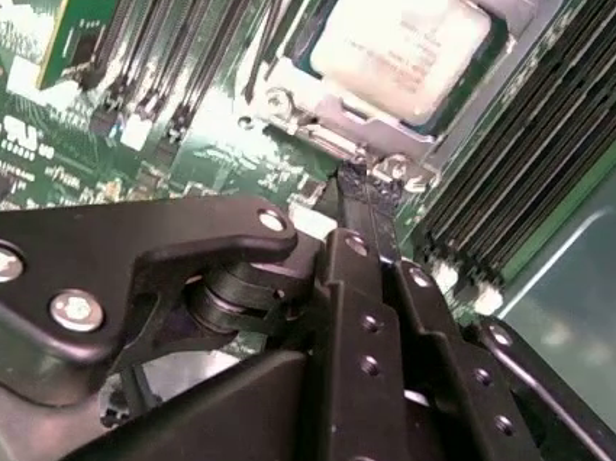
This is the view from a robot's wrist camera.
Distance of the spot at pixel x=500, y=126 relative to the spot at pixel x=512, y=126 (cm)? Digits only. 0.4
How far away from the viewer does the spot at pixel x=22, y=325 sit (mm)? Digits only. 65
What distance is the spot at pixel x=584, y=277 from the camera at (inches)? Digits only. 7.6
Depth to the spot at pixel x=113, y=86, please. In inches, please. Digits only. 7.0
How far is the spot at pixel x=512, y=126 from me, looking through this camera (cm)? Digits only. 19.1
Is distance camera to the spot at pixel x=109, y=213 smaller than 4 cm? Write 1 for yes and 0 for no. 0
